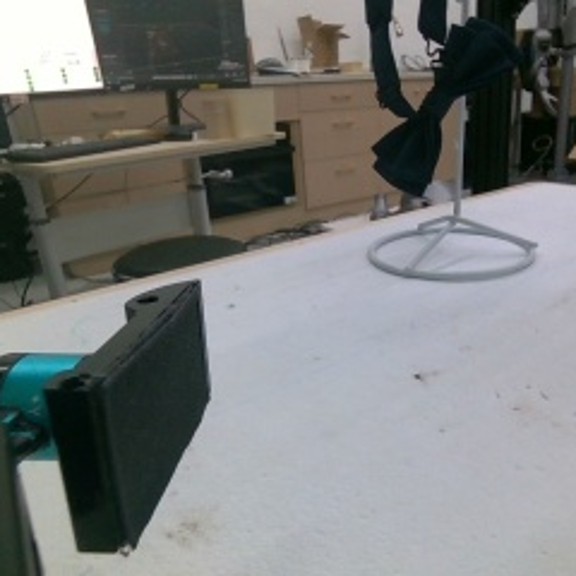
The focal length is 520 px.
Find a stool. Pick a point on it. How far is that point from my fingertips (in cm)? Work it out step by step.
Where the fingertips would meet: at (400, 316), depth ~ 11.2 cm
Stool: at (166, 255), depth ~ 121.7 cm
Forward = object depth - fingertip depth = 121.7 - 11.2 = 110.5 cm
Right of the fingertips ~ -44.2 cm
Down from the fingertips ~ -7.7 cm
Straight-line distance = sqrt(forward**2 + right**2 + down**2) = sqrt(110.5**2 + (-44.2)**2 + (-7.7)**2) = 119.3 cm
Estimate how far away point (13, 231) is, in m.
2.309
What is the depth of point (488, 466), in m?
0.191
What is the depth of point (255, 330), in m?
0.310
